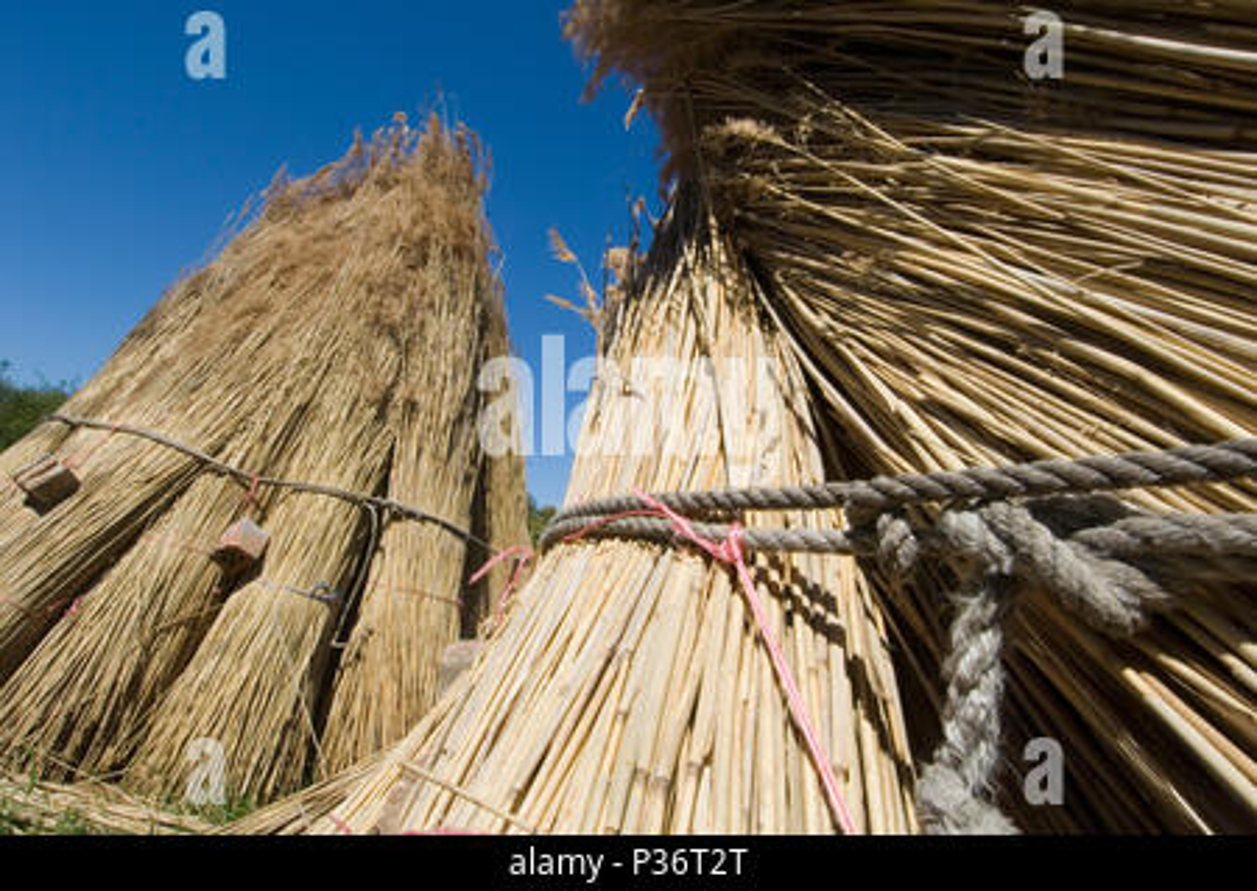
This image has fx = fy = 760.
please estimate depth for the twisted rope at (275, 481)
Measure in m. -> Close to 2.827 metres.
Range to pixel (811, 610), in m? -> 1.197 metres, roughly.
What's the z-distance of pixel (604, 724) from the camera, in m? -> Roughly 1.080 metres from the viewpoint.
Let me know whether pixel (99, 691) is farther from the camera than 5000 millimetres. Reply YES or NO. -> NO
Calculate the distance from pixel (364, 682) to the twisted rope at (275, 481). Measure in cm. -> It's about 82.6 centimetres.
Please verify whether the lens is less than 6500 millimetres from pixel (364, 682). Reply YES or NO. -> YES
